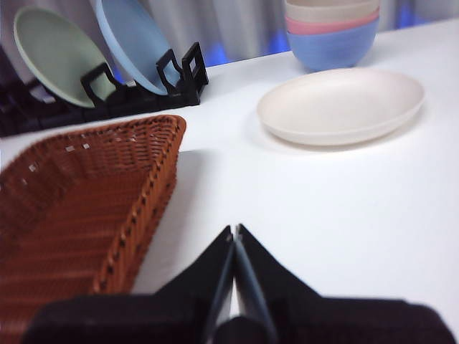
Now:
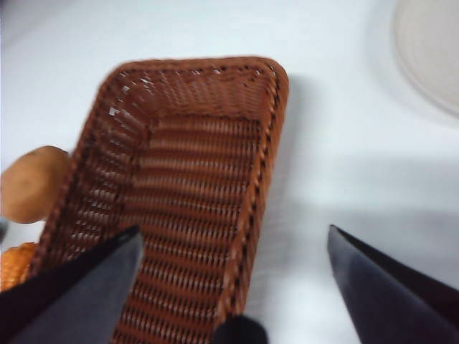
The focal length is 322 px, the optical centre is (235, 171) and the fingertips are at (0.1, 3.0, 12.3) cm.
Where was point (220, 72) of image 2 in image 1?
[134, 128]
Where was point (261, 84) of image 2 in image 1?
[165, 132]
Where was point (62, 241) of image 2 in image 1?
out of view
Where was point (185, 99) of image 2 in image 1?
[101, 160]
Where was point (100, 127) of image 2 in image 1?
[16, 175]
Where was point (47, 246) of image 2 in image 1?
out of view
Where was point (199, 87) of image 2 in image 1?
[116, 146]
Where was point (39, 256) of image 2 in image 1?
out of view
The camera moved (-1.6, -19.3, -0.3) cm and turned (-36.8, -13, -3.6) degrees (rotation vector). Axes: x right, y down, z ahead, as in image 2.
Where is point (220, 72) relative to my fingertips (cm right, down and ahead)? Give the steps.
In image 1: (134, 128)
Lens distortion: small
With the camera's turn undone = (134, 128) rotated by (36.8, 13, 3.6) degrees = (202, -141)
Disparity in y = -141 - 72 = -213 px
Pixels from centre = -141 - 171 = -312 px
Depth = (focal length * move down - pixels from centre * move ahead) / disparity = (322 * (-19.3) - (-312) * (-0.3)) / (-213) = (-6214.6 - 93.6) / (-213) = -6308.2 / (-213) = 29.6 cm
Right of the camera = (x - centre x) * depth / focal length = (220 - 235) * 29.6 / 322 = -1.4 cm
Down from the camera = (y - centre y) * depth / focal length = (72 - 171) * 29.6 / 322 = -9.1 cm
From the fingertips = (right, down, depth) - fingertips = (-1.4, -9.1, 29.6) - (0.1, 3.0, 12.3) = (-1.5, -12.1, 17.3) cm
Between the fingers? no
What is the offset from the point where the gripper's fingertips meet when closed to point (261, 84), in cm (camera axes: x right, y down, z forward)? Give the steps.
In image 1: (165, 132)
Lens distortion: small
With the camera's turn undone = (165, 132) rotated by (36.8, 13, 3.6) degrees = (242, -136)
Disparity in y = -136 - 84 = -220 px
Pixels from centre = -136 - 171 = -307 px
Depth = (focal length * move down - pixels from centre * move ahead) / disparity = (322 * (-19.3) - (-307) * (-0.3)) / (-220) = (-6214.6 - 92.1) / (-220) = -6306.7 / (-220) = 28.7 cm
Right of the camera = (x - centre x) * depth / focal length = (261 - 235) * 28.7 / 322 = 2.3 cm
Down from the camera = (y - centre y) * depth / focal length = (84 - 171) * 28.7 / 322 = -7.8 cm
From the fingertips = (right, down, depth) - fingertips = (2.3, -7.8, 28.7) - (0.1, 3.0, 12.3) = (2.2, -10.8, 16.4) cm
Between the fingers? no
